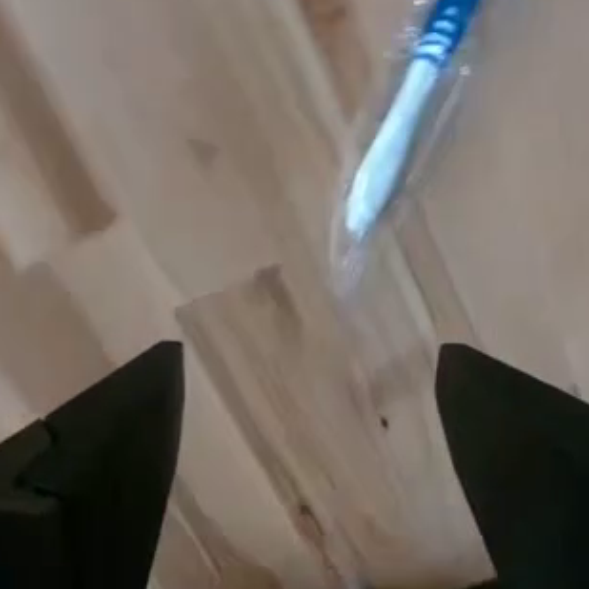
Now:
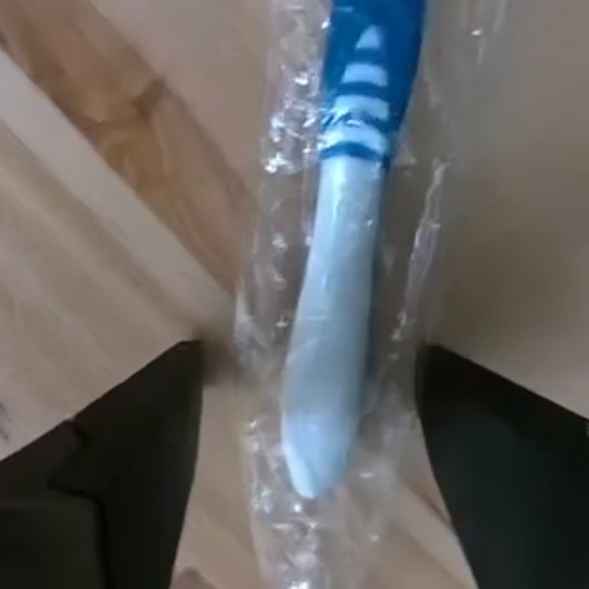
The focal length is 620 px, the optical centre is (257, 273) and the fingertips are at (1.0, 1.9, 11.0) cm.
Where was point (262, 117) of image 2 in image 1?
[392, 29]
